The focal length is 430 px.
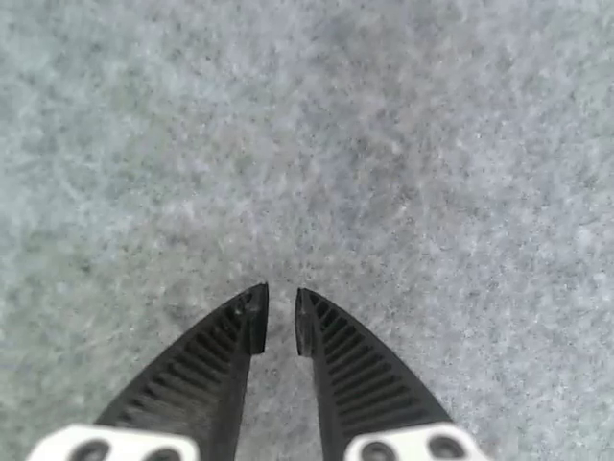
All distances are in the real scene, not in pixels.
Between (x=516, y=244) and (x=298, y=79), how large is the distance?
0.329 ft

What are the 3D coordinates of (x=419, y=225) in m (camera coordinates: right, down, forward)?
(0.036, -0.002, 0.151)

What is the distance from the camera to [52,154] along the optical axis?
118 millimetres

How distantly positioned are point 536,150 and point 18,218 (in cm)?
17.3

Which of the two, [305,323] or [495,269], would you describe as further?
[495,269]

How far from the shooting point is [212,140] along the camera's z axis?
0.130 meters

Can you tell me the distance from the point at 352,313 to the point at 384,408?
0.059 m

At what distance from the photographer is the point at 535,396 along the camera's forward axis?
0.168 m

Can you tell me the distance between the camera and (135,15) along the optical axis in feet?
0.407

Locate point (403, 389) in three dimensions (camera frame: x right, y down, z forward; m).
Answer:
(0.019, 0.033, 0.091)

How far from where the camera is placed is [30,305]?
117mm

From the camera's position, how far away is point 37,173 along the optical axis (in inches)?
4.61

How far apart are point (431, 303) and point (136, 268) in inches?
3.85

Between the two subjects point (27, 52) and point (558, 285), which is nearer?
point (27, 52)

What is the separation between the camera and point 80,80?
0.120m

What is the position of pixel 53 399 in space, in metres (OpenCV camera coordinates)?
(-0.072, 0.046, 0.119)

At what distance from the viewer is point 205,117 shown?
0.426 feet

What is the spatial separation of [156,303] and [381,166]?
0.083 m

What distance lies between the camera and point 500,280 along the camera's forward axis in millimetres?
162

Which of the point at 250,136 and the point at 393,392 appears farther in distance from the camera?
the point at 250,136

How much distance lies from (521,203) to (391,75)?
0.227 ft
